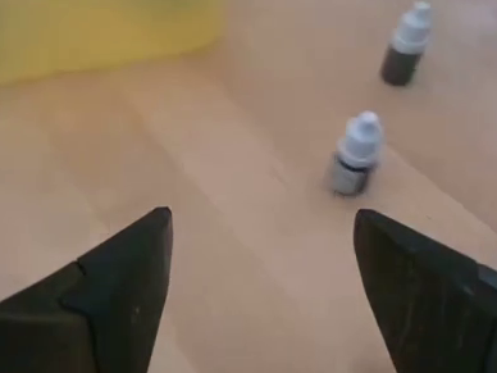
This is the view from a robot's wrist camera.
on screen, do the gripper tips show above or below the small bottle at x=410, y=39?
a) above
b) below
b
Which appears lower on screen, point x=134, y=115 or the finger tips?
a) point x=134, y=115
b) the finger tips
b
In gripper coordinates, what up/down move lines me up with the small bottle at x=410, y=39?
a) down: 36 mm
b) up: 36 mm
b
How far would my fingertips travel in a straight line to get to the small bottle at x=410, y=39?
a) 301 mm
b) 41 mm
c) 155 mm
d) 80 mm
c
